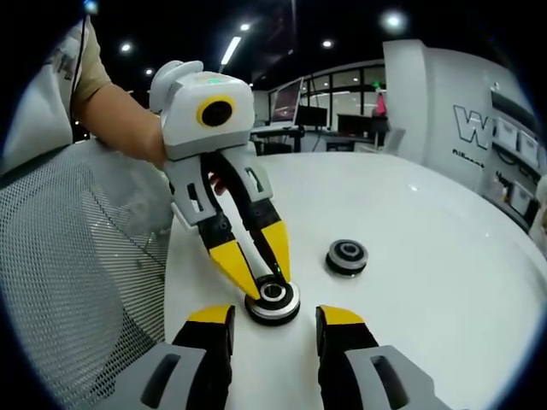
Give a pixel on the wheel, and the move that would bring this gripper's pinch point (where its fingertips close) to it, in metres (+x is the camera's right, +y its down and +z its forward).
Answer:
(273, 300), offset (-0.006, -0.001, -0.004)

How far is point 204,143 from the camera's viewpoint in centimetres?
12.3

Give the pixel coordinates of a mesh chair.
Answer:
[77, 273]

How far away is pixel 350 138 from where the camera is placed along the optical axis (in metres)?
1.79

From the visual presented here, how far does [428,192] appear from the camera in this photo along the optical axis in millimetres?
383

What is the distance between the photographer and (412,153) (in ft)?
4.68

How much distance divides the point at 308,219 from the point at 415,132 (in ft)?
6.58

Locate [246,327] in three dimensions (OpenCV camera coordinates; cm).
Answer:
(-2.3, 8.5, 11.8)

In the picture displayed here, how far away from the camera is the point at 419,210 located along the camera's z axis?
284 mm

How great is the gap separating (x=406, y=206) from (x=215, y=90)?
37.3cm

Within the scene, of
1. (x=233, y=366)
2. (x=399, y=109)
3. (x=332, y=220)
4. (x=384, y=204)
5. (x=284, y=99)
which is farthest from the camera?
(x=399, y=109)

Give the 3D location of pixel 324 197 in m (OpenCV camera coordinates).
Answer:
(0.089, -0.035, 0.322)

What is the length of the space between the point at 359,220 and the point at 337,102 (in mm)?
3650

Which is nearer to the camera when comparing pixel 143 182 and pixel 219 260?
pixel 219 260

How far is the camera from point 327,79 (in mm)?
2804

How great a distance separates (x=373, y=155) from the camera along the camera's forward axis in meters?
0.83

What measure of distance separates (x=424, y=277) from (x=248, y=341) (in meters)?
0.19

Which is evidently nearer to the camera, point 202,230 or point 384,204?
point 202,230

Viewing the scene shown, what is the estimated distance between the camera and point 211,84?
8.9cm
